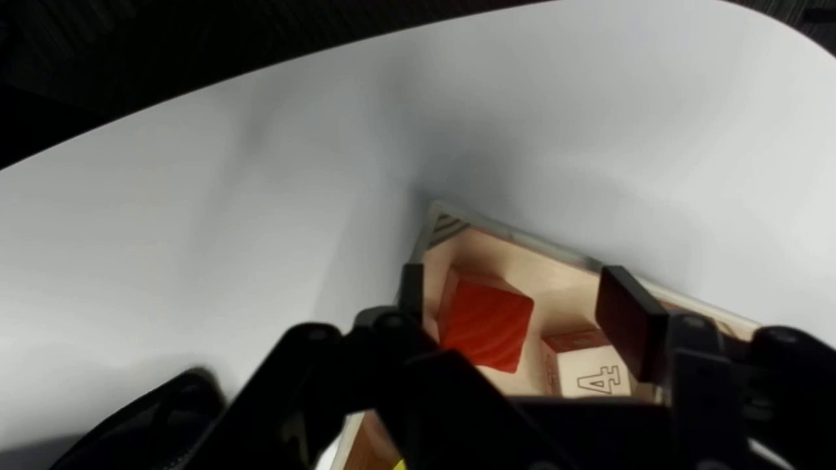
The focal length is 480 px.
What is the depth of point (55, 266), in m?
0.237
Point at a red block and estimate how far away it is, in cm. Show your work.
Position in the image: (483, 324)
Endpoints: (446, 311), (526, 332)
Apparent size = √((526 − 446)² + (332 − 311)²) = 83 px
Actual size ≈ 3.4 cm
Depth = focal length × actual size / apparent size = 480 × 3.4 / 83 = 19.7 cm
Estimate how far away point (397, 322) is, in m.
0.121
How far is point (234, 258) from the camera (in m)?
0.238
